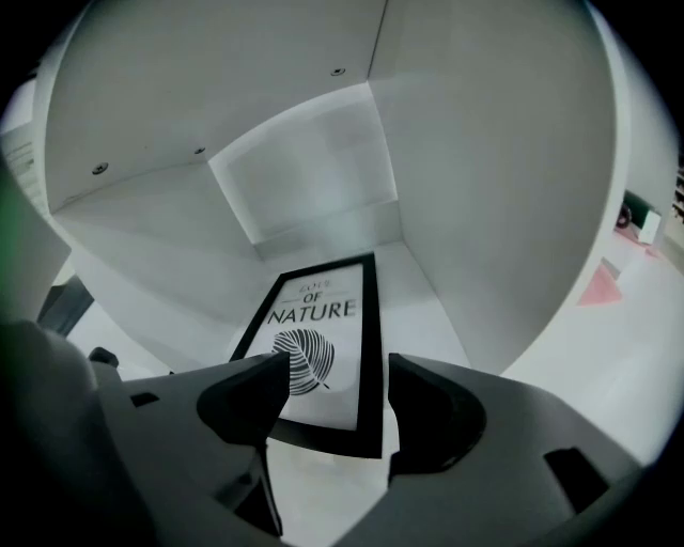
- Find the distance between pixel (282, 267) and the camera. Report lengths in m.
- roughly 0.290 metres
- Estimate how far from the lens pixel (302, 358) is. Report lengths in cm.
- roughly 13.3 centimetres
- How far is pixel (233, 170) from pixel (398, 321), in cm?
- roughly 32.3 centimetres
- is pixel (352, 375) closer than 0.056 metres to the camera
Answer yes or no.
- no
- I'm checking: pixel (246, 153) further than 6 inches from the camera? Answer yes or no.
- yes
